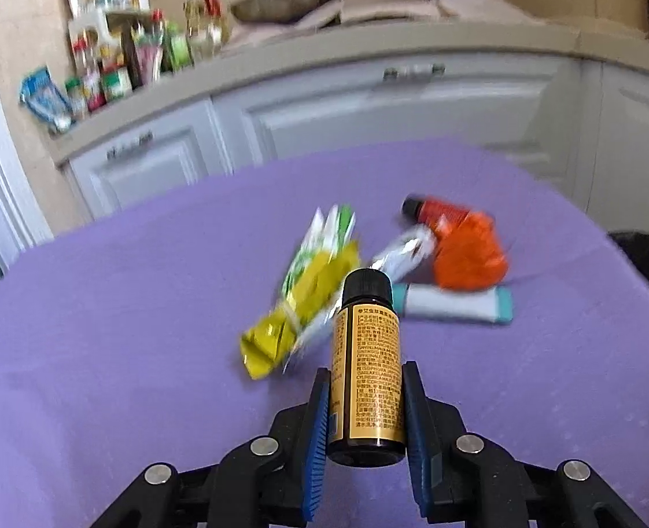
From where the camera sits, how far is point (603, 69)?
1.606ft

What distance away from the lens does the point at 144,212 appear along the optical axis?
0.428 meters

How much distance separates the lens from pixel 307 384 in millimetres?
166

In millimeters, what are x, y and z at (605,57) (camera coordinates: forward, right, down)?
(455, 544, -442)

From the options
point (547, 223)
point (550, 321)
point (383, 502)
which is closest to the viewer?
point (383, 502)

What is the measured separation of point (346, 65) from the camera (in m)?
0.595

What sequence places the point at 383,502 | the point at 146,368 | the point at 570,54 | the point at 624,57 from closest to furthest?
the point at 383,502 → the point at 146,368 → the point at 624,57 → the point at 570,54

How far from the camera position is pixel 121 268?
322 millimetres

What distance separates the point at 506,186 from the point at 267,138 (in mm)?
516

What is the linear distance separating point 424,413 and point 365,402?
0.018 metres

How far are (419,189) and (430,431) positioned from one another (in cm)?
26.6

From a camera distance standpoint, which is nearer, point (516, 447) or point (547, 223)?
point (516, 447)

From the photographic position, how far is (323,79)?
0.611 metres

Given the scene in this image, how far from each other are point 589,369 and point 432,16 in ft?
2.345

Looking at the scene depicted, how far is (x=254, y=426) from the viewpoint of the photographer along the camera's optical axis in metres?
0.152

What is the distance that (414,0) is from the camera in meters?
0.924

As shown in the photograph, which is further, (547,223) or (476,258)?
(547,223)

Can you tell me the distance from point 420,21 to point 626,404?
678 millimetres

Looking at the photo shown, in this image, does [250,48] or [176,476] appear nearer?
[176,476]

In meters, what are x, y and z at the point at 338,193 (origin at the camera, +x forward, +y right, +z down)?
(0.338, 0.013, -0.068)

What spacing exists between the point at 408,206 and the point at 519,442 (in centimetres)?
18.5

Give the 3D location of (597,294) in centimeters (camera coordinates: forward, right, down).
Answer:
(16.2, 15.9, 1.5)

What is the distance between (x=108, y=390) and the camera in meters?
0.190
